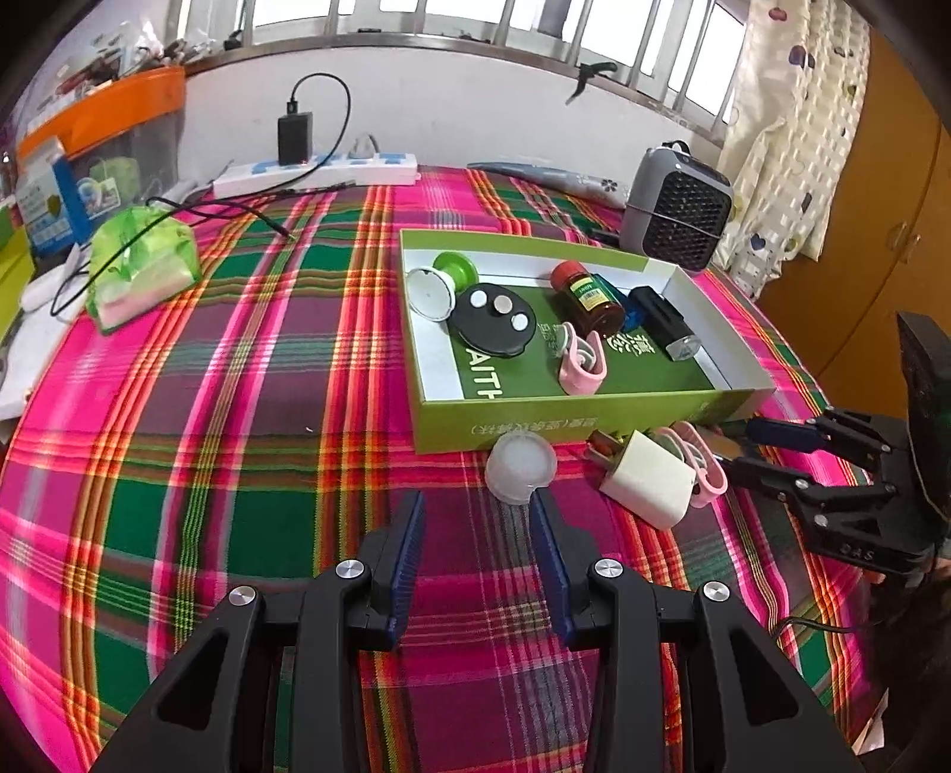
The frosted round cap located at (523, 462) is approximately 2.7 centimeters in width.
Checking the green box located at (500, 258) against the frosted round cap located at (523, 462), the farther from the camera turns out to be the green box.
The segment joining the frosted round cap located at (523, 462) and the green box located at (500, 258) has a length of 16.2 centimeters.
